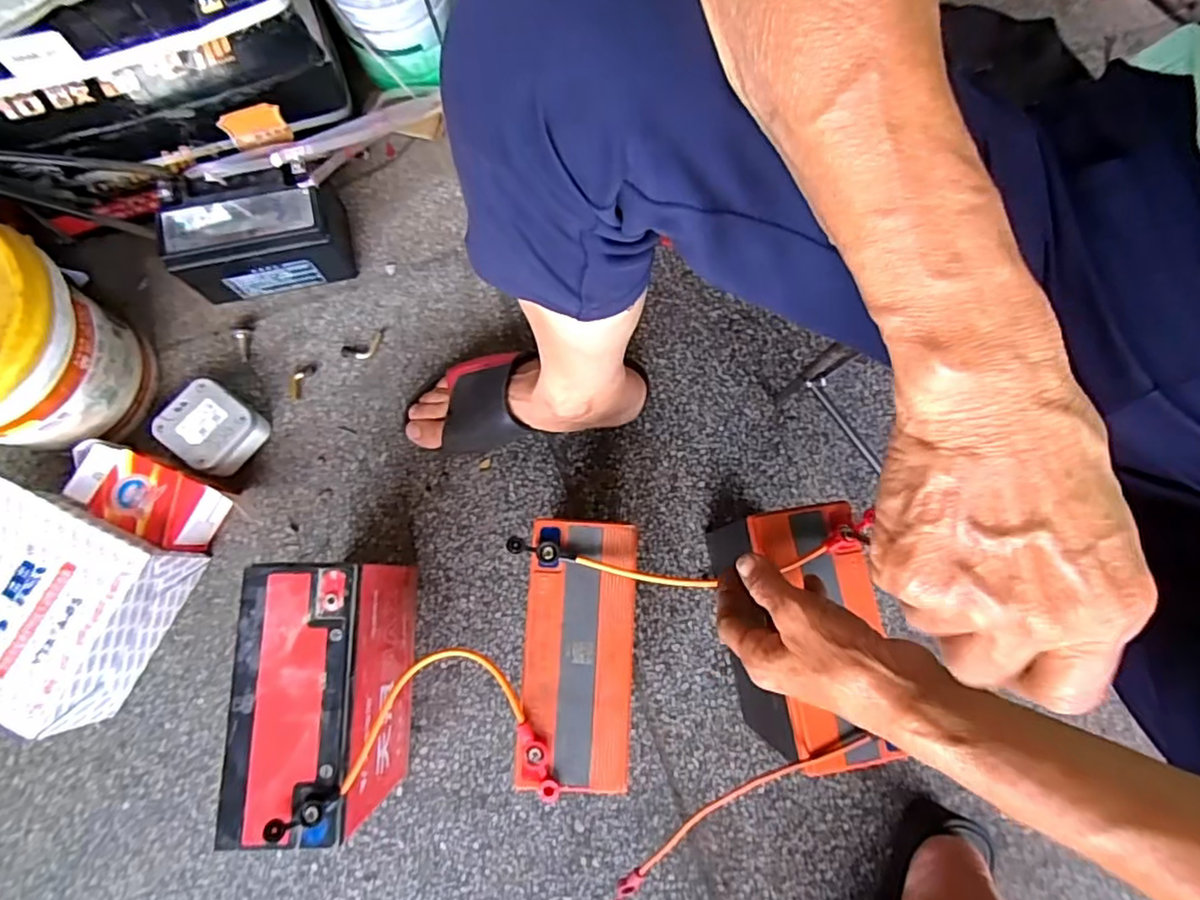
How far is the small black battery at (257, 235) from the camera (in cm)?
60.6
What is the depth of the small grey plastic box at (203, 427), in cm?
58.8
